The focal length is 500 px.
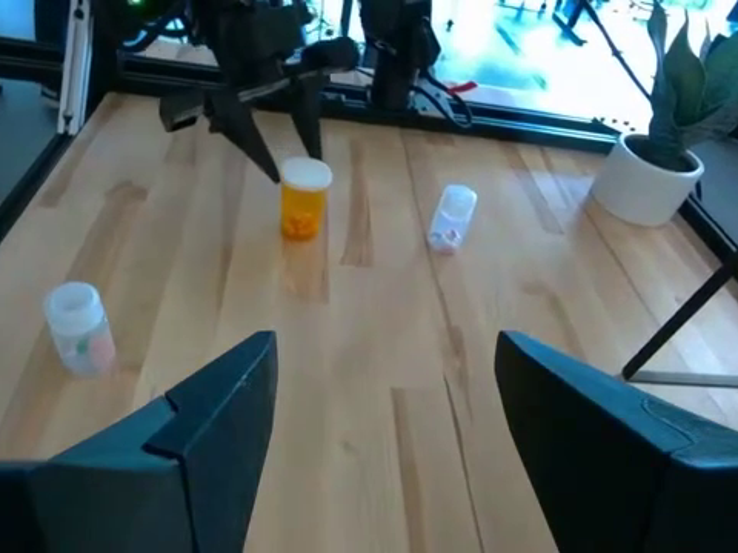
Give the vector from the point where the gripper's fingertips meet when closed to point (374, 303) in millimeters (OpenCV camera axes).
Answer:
(-3, 4, 321)

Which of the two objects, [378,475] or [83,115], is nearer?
[378,475]

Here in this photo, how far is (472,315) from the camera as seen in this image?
0.441 metres

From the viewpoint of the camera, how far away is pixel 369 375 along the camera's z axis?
1.233 feet

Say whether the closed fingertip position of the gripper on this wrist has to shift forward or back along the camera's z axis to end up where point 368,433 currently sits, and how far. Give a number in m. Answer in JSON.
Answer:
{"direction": "forward", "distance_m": 0.231}

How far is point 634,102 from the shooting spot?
2.630 feet

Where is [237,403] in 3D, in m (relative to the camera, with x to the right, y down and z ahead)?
(-0.020, 0.019, 0.075)

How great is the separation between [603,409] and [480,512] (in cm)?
27.8

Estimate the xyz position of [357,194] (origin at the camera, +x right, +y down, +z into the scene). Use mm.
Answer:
(-13, -89, 543)

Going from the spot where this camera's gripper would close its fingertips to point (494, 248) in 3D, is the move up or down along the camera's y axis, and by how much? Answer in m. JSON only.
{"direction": "up", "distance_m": 0.048}

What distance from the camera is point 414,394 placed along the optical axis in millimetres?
372

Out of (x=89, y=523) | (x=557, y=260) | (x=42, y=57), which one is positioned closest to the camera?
(x=89, y=523)

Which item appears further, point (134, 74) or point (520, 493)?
point (134, 74)

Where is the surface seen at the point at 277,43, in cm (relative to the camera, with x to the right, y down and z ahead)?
(-7.1, -18.2, 38.9)

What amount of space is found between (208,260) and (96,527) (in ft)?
1.343

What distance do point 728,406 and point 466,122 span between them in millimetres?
439

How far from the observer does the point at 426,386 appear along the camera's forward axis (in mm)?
379

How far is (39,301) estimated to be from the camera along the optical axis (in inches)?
14.45

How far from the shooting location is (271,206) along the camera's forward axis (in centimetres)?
50.1

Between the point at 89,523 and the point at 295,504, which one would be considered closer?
the point at 89,523

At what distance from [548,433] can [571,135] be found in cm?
70.2

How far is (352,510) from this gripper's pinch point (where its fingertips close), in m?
0.229

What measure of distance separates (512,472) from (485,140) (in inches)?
18.78

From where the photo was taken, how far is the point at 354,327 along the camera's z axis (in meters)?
0.407

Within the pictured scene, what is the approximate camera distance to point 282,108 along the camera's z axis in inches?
25.03

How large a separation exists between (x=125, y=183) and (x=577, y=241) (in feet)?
1.560

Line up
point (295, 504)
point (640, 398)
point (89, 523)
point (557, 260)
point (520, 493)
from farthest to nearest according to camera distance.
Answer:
point (557, 260), point (520, 493), point (295, 504), point (640, 398), point (89, 523)
